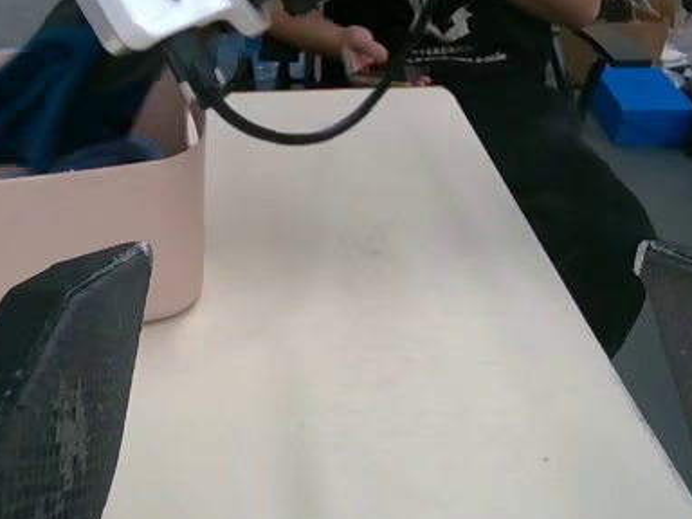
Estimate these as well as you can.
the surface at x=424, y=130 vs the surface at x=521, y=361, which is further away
The surface at x=424, y=130.
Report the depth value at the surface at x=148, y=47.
About 27.0 cm.
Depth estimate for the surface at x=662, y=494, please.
About 28.7 cm.
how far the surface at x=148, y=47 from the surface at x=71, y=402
About 22.6 cm.
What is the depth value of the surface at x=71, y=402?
About 7.2 cm.
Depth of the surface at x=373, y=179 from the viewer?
About 48.3 cm.
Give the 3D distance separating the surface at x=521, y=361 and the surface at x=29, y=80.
About 26.6 cm.
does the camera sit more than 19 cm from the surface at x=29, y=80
Yes.
